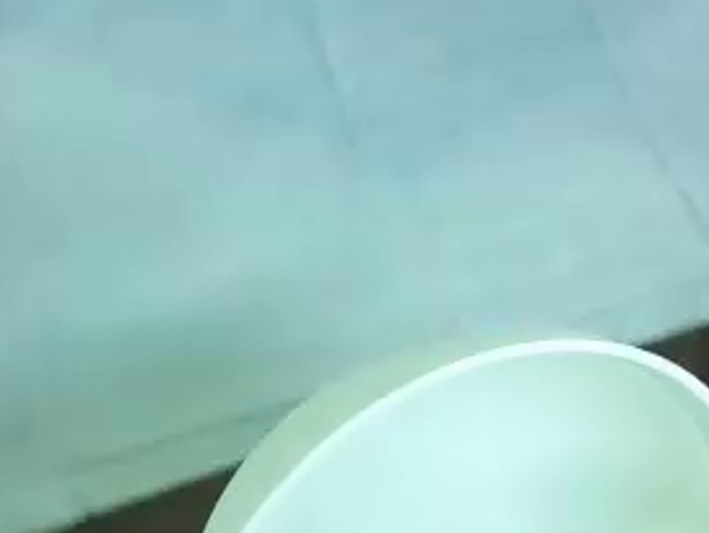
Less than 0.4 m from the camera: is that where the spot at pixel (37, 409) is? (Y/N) Y
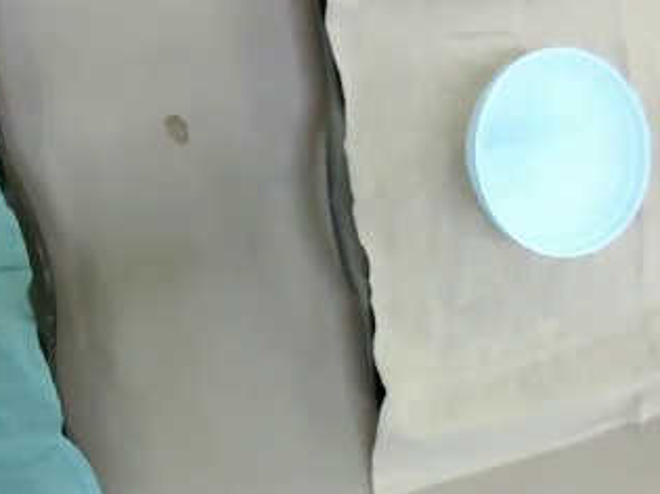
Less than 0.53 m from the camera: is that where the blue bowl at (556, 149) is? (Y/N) Y
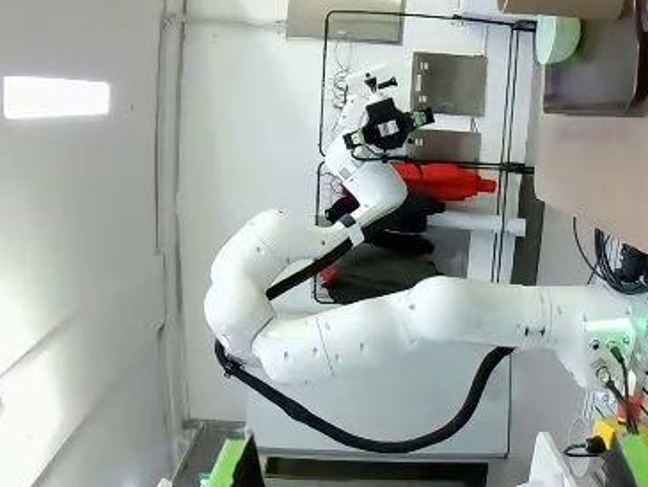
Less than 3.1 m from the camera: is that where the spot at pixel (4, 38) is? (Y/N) Y
